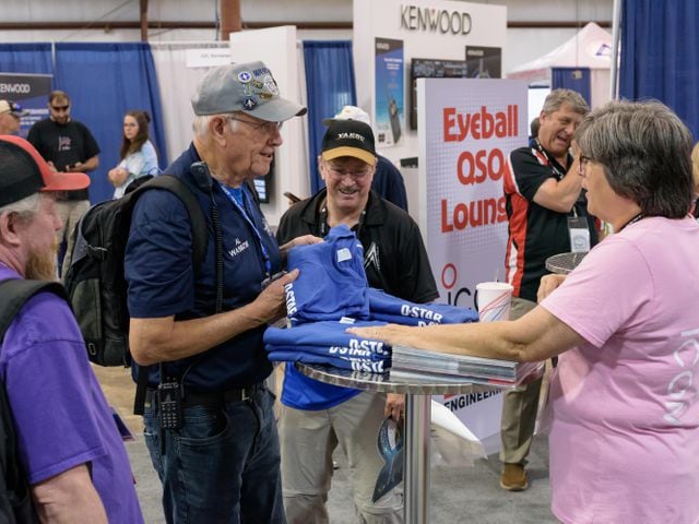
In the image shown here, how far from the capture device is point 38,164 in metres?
1.30

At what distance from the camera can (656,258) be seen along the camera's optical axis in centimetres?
147

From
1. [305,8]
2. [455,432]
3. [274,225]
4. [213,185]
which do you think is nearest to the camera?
[213,185]

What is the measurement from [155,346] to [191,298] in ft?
0.40

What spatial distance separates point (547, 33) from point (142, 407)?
50.4 feet

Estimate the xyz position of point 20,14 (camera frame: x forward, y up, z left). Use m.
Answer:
(13.65, 3.98, 5.30)

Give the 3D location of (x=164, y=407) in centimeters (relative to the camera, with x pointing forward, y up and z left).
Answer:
(181, -31, 40)

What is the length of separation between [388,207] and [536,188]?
0.93 metres

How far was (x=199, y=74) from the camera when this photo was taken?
8.97 meters

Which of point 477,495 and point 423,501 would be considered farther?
point 477,495

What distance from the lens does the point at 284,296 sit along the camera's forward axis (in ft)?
5.90

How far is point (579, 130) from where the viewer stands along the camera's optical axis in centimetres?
163

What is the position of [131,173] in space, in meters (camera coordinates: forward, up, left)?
(6.94, 0.73, 1.78)

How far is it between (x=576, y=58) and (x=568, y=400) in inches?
398

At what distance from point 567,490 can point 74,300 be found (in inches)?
43.0

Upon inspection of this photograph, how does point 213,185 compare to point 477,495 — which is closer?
point 213,185

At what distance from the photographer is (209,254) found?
1.76 meters

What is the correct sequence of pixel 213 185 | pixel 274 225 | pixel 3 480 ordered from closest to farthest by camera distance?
pixel 3 480 → pixel 213 185 → pixel 274 225

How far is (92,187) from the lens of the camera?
8937 mm

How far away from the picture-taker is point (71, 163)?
302 inches

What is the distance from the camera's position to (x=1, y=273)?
121cm

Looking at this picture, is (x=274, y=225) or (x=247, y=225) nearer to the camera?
(x=247, y=225)

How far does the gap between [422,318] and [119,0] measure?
13.6m
